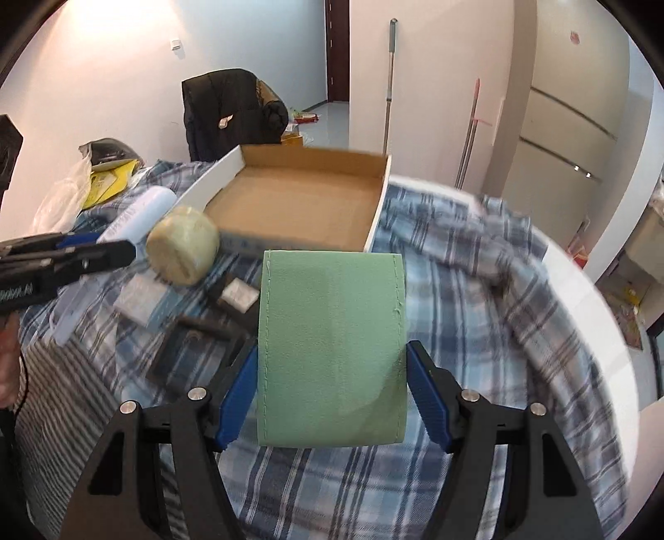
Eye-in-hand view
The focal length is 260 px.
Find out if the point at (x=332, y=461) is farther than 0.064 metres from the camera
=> yes
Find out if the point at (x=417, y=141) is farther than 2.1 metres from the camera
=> no
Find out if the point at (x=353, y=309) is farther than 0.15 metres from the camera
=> no
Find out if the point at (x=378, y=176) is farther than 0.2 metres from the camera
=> yes
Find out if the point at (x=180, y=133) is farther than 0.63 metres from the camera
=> yes
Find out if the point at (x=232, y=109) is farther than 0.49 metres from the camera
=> yes
